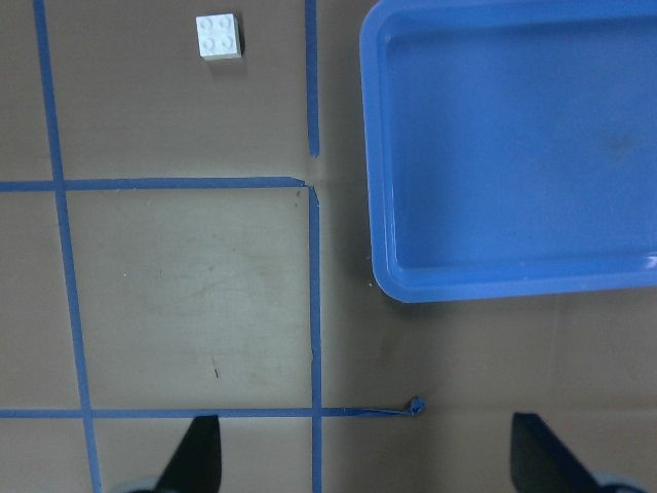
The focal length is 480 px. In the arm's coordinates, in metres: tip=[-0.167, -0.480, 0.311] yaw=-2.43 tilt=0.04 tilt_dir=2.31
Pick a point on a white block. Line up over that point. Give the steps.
White block: pixel (218, 30)
Spot straight below the gripper: (345, 258)
Error right in the image ~ -0.109 m
Error up in the image ~ 0.207 m
Image right, in the arm's axes = (cos(yaw), sin(yaw)) = (cos(-2.43), sin(-2.43)) = (-0.757, -0.653)
Image up, in the arm's axes = (-sin(yaw), cos(yaw)) = (0.653, -0.757)
Move = error right * image right + error up * image up = -0.109 * (-0.757, -0.653) + 0.207 * (0.653, -0.757) = (0.218, -0.086) m
Target = tip + move = (-0.167, -0.480) + (0.218, -0.086) = (0.051, -0.566) m
Length of the move = sqrt(0.218**2 + (-0.086)**2) = 0.234 m
Lined up to begin with (within 0.02 m)? 0.234 >= 0.02, so no
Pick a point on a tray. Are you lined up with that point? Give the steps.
Tray: pixel (511, 112)
Spot straight below the gripper: (345, 258)
Error right in the image ~ 0.153 m
Error up in the image ~ 0.135 m
Image right, in the arm's axes = (cos(yaw), sin(yaw)) = (cos(-2.43), sin(-2.43)) = (-0.757, -0.653)
Image up, in the arm's axes = (-sin(yaw), cos(yaw)) = (0.653, -0.757)
Move = error right * image right + error up * image up = 0.153 * (-0.757, -0.653) + 0.135 * (0.653, -0.757) = (-0.028, -0.202) m
Target = tip + move = (-0.167, -0.480) + (-0.028, -0.202) = (-0.195, -0.682) m
Length of the move = sqrt((-0.028)**2 + (-0.202)**2) = 0.204 m
Lined up (within 0.02 m)? 0.204 >= 0.02, so no
